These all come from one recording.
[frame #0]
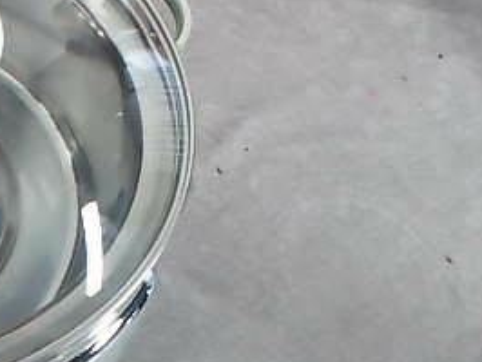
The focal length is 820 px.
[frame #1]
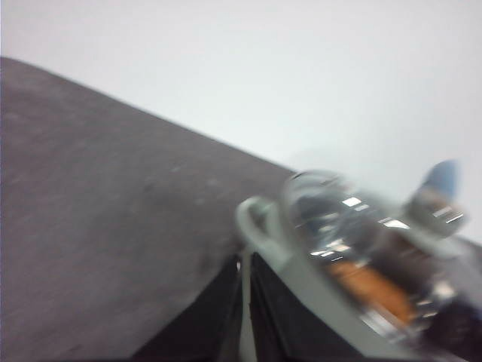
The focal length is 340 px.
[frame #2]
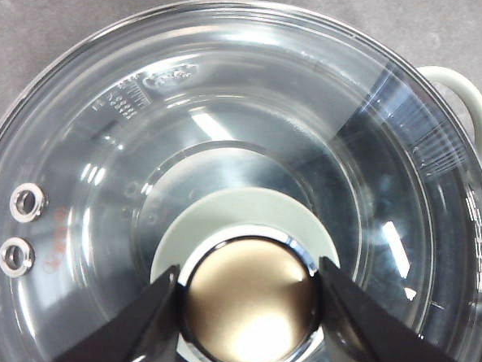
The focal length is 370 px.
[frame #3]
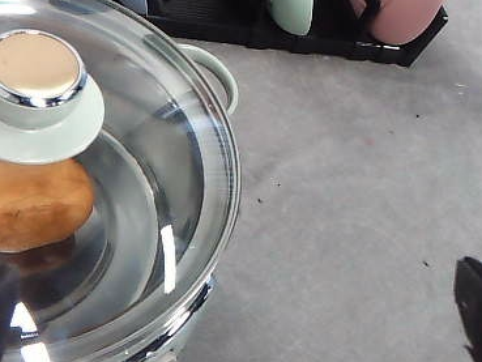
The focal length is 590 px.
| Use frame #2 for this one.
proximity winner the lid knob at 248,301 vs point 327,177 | The lid knob at 248,301. |
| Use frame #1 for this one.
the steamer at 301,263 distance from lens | 252 mm. |
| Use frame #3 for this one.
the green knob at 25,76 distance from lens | 261 mm. |
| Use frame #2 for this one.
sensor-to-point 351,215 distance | 265 mm. |
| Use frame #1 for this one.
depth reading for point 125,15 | 628 mm. |
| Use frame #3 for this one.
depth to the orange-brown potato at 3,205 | 331 mm. |
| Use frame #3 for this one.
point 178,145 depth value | 392 mm. |
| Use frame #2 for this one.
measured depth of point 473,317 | 177 mm. |
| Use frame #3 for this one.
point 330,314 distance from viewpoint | 484 mm. |
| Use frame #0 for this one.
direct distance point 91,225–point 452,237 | 285 mm. |
